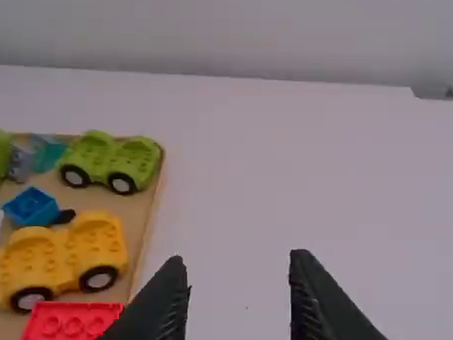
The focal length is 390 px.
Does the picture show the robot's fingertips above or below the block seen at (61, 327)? Above.
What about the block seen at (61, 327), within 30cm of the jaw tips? Yes.
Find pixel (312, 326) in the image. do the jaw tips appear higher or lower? Higher.
